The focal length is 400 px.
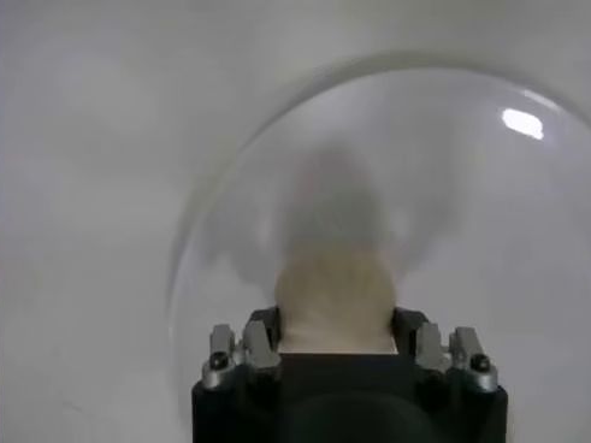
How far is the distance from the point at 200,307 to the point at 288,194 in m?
0.087

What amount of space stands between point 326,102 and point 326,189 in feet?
0.174

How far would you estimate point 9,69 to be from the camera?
0.843ft

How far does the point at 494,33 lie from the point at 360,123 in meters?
0.115

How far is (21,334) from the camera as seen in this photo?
0.252m

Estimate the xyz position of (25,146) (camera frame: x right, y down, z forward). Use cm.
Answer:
(-16.8, -4.7, 25.5)

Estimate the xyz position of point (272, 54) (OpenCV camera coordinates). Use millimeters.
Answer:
(-14, -107, 255)

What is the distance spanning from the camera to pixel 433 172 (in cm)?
24.8

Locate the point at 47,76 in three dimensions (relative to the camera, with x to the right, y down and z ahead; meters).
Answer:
(-0.156, -0.091, 0.256)

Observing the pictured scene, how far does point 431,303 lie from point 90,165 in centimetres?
23.4

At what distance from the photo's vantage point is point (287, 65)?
10.03 inches

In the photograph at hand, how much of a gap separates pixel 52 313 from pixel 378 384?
21.2 centimetres

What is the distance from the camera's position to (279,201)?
0.801ft

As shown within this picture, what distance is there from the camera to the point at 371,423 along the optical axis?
0.121 m

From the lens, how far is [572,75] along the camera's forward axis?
255 mm

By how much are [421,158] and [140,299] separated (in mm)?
199

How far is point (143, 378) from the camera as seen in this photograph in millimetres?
252

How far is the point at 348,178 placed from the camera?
0.246 metres
